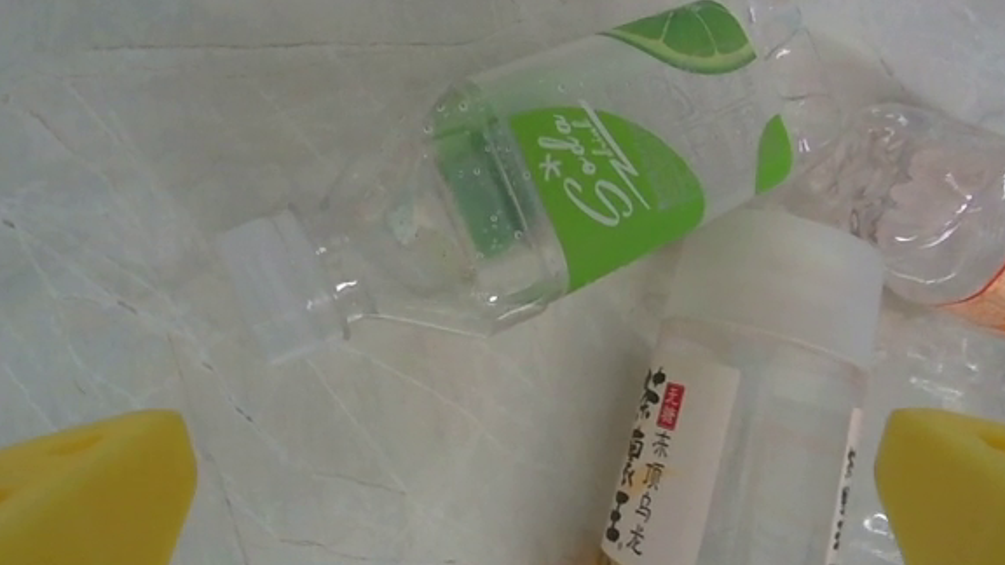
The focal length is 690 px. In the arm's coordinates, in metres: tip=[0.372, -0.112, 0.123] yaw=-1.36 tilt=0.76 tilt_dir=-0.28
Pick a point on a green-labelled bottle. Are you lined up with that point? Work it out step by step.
Green-labelled bottle: at (574, 176)
Spot straight below the gripper: (378, 389)
Offset right in the image ≈ 0.030 m
Offset up in the image ≈ 0.049 m
Image right, in the arm's axes = (cos(yaw), sin(yaw)) = (cos(-1.36), sin(-1.36)) = (0.209, -0.978)
Image up, in the arm's axes = (-sin(yaw), cos(yaw)) = (0.978, 0.209)
Move = offset right × image right + offset up × image up = 0.030 × (0.209, -0.978) + 0.049 × (0.978, 0.209) = (0.054, -0.019) m
Goal = tip + move = (0.372, -0.112) + (0.054, -0.019) = (0.426, -0.131) m
Distance to move = √(0.054² + (-0.019)²) = 0.057 m
Lined up (within 0.02 m)? 0.057 ≥ 0.02, so no
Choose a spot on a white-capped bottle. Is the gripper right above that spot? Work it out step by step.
White-capped bottle: at (749, 421)
Spot straight below the gripper: (378, 389)
Offset right in the image ≈ 0.083 m
Offset up in the image ≈ -0.008 m
Image right, in the arm's axes = (cos(yaw), sin(yaw)) = (cos(-1.36), sin(-1.36)) = (0.209, -0.978)
Image up, in the arm's axes = (-sin(yaw), cos(yaw)) = (0.978, 0.209)
Move = offset right × image right + offset up × image up = 0.083 × (0.209, -0.978) + (-0.008) × (0.978, 0.209) = (0.010, -0.083) m
Goal = tip + move = (0.372, -0.112) + (0.010, -0.083) = (0.382, -0.195) m
Distance to move = √(0.010² + (-0.083)²) = 0.084 m
Lined up (within 0.02 m)? 0.084 ≥ 0.02, so no
